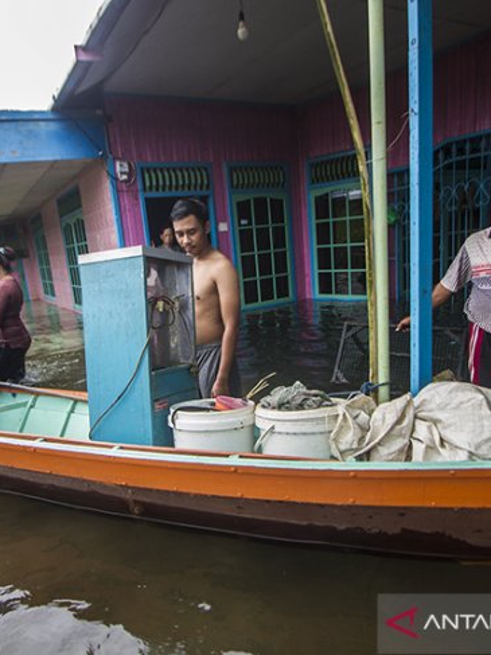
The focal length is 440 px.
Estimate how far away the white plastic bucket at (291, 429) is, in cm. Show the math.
Edges: (254, 423), (337, 422)
Real span ~ 38.6 cm
Apparent span = sqrt((337 - 254)**2 + (423 - 422)**2) = 83 px
Distance from the camera = focal length * real span / apparent span = 440 * 38.6 / 83 = 204.6 cm
